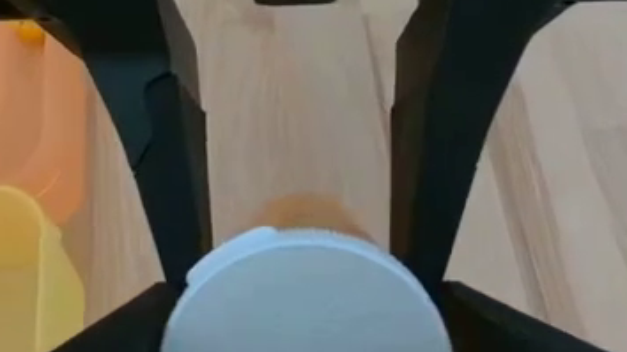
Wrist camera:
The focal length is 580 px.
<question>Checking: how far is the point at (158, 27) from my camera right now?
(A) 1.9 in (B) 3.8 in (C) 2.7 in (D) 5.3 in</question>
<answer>B</answer>
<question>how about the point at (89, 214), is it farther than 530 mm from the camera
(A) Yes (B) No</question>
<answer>B</answer>
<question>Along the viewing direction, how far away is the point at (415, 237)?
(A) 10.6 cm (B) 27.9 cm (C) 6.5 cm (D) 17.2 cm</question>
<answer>A</answer>
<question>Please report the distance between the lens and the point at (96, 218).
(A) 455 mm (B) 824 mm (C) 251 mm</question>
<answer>C</answer>
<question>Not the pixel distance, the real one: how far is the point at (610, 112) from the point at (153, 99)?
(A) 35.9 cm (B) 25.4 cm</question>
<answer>B</answer>
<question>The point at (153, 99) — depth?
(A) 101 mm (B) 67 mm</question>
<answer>A</answer>
